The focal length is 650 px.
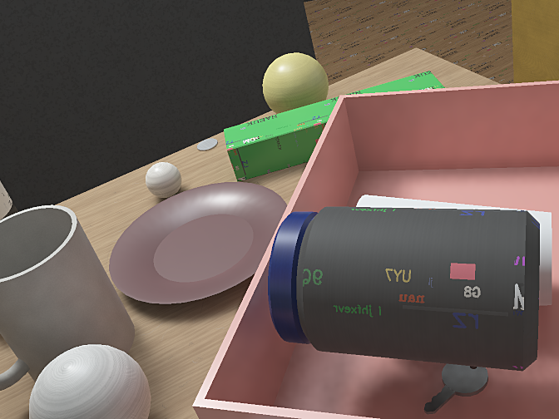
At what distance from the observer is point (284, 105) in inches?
24.84

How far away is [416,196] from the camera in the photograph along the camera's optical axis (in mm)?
510

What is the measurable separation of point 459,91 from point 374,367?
223 millimetres

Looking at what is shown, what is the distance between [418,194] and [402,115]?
0.065m

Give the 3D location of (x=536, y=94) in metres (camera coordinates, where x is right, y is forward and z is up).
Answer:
(0.188, 0.466, 0.084)

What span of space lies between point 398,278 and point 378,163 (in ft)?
0.879

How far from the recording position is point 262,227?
517 mm

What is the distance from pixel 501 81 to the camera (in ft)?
8.016

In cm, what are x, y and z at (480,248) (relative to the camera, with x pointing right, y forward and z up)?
(8.9, 28.2, -1.7)

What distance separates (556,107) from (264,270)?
258mm

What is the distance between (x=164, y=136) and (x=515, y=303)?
807 mm

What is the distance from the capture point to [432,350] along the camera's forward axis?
29.6 centimetres

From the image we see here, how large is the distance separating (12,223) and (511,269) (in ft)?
1.063

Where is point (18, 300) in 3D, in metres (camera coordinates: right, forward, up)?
(-0.154, 0.387, -0.054)

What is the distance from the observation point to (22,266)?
0.454m

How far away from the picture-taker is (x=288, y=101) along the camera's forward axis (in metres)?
0.627

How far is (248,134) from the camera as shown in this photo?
1.938 feet

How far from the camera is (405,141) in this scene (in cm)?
52.5
